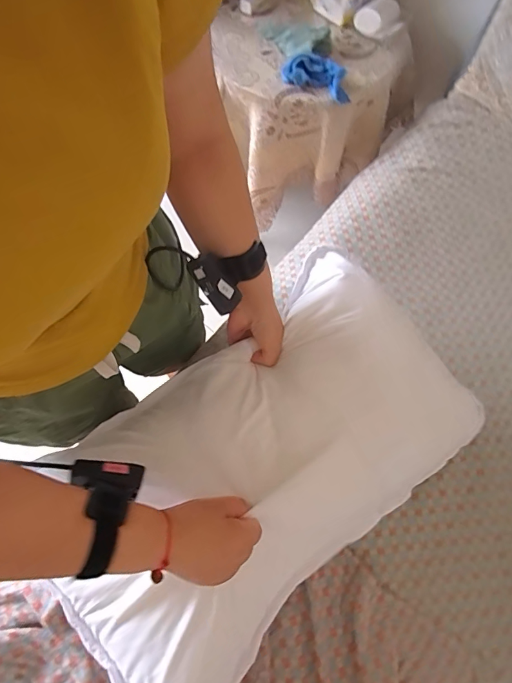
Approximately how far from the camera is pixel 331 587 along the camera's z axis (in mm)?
623

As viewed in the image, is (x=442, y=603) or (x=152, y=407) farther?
(x=442, y=603)

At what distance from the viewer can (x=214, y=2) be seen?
0.913ft

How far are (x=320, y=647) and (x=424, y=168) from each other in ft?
2.877

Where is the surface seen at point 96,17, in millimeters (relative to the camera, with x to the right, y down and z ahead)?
(-74, -150, 181)

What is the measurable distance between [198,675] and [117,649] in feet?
0.333

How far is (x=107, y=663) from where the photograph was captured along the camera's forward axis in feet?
1.612

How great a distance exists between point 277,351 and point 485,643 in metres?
0.535

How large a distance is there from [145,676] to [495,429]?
2.094ft

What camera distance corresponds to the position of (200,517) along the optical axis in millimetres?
400

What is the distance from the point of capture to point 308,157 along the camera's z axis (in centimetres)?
99.6

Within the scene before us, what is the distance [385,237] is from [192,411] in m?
0.537

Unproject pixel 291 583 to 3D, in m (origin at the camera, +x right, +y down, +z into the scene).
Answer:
(0.045, 0.312, 0.529)

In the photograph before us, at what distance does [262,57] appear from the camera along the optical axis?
0.866 metres

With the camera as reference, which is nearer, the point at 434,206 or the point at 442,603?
the point at 442,603

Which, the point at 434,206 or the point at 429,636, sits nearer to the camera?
the point at 429,636

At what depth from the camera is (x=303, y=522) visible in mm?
505

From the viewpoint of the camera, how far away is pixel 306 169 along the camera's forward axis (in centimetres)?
104.4

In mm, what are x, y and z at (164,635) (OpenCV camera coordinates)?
(-103, 331, 461)

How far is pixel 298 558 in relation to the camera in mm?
520

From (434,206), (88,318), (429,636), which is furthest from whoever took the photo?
(434,206)

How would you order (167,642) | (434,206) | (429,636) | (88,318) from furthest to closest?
(434,206), (429,636), (167,642), (88,318)
